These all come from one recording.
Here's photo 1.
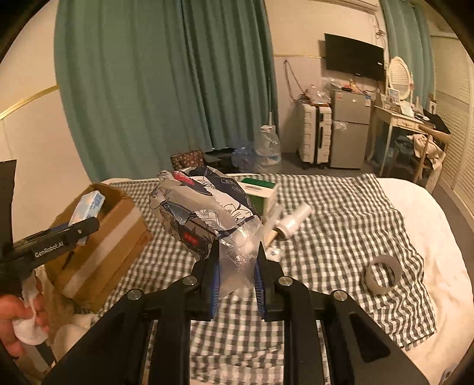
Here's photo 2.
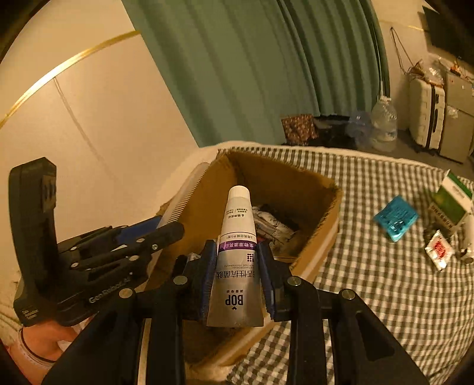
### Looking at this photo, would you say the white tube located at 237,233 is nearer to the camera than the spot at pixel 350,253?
yes

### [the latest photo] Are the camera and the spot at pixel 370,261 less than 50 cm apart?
yes

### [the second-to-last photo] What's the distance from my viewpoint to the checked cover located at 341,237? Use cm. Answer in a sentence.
The distance between the lens and the checked cover located at 341,237 is 35.2 cm.

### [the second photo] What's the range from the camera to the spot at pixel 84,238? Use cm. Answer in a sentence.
Seen from the camera, the spot at pixel 84,238 lies at a depth of 13.4 cm.

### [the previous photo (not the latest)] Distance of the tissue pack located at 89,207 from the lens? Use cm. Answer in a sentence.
The distance between the camera and the tissue pack located at 89,207 comes out to 17.1 cm.

